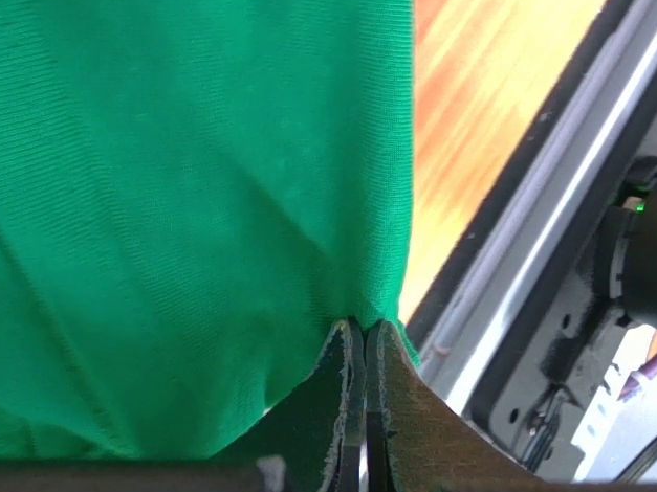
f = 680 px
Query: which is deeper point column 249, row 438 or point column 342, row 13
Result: Point column 342, row 13.
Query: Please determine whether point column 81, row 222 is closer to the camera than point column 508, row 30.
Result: Yep.
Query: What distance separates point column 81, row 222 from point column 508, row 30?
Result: 5.4 inches.
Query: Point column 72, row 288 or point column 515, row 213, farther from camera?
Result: Point column 515, row 213.
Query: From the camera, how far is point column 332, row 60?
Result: 5.4 inches.
